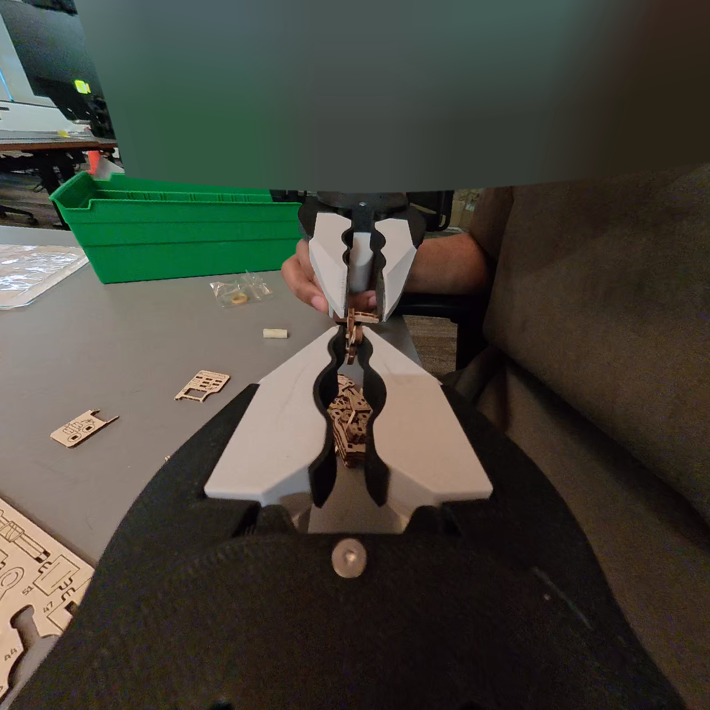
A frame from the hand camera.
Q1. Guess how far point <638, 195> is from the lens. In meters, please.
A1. Around 0.154 meters.

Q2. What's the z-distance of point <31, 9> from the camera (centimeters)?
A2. The depth is 338.9 centimeters.

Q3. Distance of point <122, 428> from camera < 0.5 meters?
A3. Yes

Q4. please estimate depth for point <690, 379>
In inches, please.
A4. I'd estimate 5.0 inches.

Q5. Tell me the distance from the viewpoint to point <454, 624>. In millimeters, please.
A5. 43 millimeters or so.

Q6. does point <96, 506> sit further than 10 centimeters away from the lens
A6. Yes

